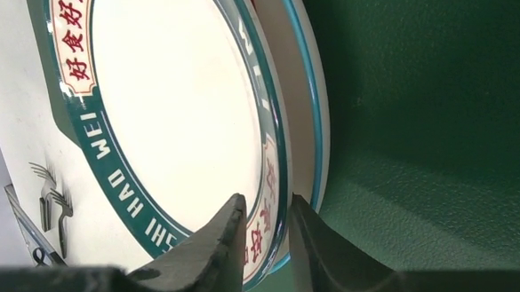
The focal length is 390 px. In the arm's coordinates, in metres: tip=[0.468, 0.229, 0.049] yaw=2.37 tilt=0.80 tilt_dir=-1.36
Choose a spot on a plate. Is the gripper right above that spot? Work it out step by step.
Plate: pixel (169, 86)
Going straight down, the gripper lands at: (267, 201)
Offset right in the picture ≈ -0.089 m
Offset up in the picture ≈ 0.024 m
Picture right, in the arm's axes = (cos(yaw), sin(yaw)) = (cos(2.37), sin(2.37)) = (-0.717, 0.697)
Picture up, in the arm's axes = (-sin(yaw), cos(yaw)) = (-0.697, -0.717)
Move = offset right × picture right + offset up × picture up = -0.089 × (-0.717, 0.697) + 0.024 × (-0.697, -0.717) = (0.047, -0.079) m
Goal = tip + move = (0.468, 0.229) + (0.047, -0.079) = (0.515, 0.150) m
Length of the move = √(0.047² + (-0.079)²) = 0.092 m
Lined up (within 0.02 m)? 0.092 ≥ 0.02, so no
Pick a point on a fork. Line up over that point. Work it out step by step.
Fork: pixel (44, 172)
Going straight down, the gripper lands at: (267, 201)
Offset right in the picture ≈ -0.419 m
Offset up in the picture ≈ -0.154 m, after correcting for the viewing angle (in raw pixels, the point is above the landing spot)
Picture right, in the arm's axes = (cos(yaw), sin(yaw)) = (cos(2.37), sin(2.37)) = (-0.717, 0.697)
Picture up, in the arm's axes = (-sin(yaw), cos(yaw)) = (-0.697, -0.717)
Move = offset right × picture right + offset up × picture up = -0.419 × (-0.717, 0.697) + (-0.154) × (-0.697, -0.717) = (0.408, -0.182) m
Goal = tip + move = (0.468, 0.229) + (0.408, -0.182) = (0.876, 0.047) m
Length of the move = √(0.408² + (-0.182)²) = 0.447 m
Already lined up (within 0.02 m)? 0.447 ≥ 0.02, so no
